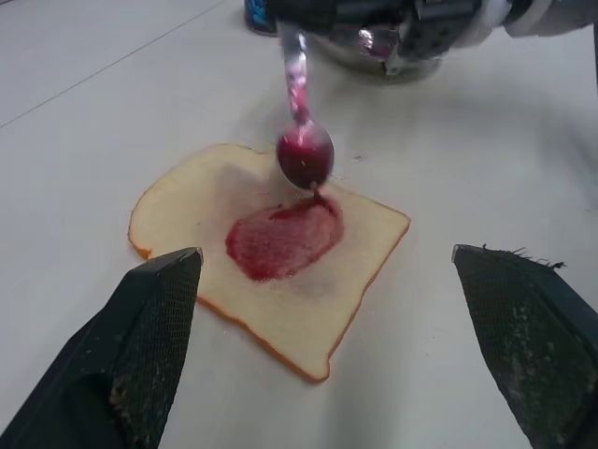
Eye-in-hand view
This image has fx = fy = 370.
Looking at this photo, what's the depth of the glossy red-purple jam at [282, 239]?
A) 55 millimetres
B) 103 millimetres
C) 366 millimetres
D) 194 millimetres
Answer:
D
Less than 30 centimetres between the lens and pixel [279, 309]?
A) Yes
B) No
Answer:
A
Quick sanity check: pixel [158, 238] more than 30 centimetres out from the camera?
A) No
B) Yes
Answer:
A
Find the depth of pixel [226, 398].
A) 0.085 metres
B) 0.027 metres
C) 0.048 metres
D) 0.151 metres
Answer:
D
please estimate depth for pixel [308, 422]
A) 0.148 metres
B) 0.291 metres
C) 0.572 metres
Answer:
A
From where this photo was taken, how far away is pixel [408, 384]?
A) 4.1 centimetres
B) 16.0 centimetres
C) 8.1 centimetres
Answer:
B
